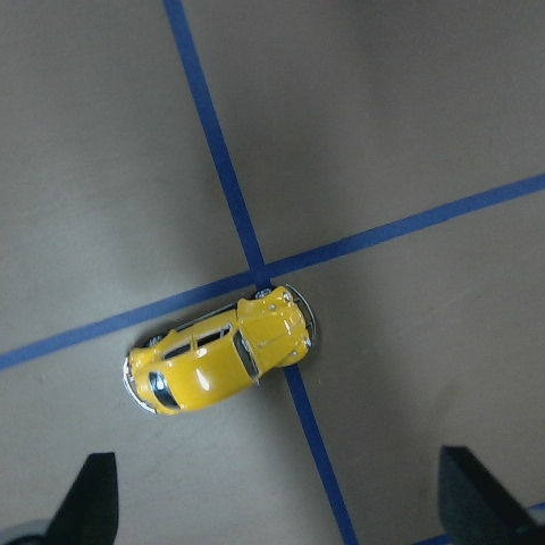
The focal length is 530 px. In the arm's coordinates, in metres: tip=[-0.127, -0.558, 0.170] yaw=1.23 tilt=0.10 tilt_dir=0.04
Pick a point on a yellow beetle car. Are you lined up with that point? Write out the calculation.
Yellow beetle car: at (190, 368)
Spot straight below the gripper: (244, 314)
Gap right in the image ≈ -0.034 m
Gap up in the image ≈ -0.028 m
Image right, in the arm's axes = (cos(yaw), sin(yaw)) = (cos(1.23), sin(1.23)) = (0.334, 0.942)
Image up, in the arm's axes = (-sin(yaw), cos(yaw)) = (-0.942, 0.334)
Move = gap right × image right + gap up × image up = -0.034 × (0.334, 0.942) + (-0.028) × (-0.942, 0.334) = (0.015, -0.041) m
Goal = tip + move = (-0.127, -0.558) + (0.015, -0.041) = (-0.112, -0.599) m
Distance to move = √(0.015² + (-0.041)²) = 0.044 m
Lined up (within 0.02 m)? 0.044 ≥ 0.02, so no
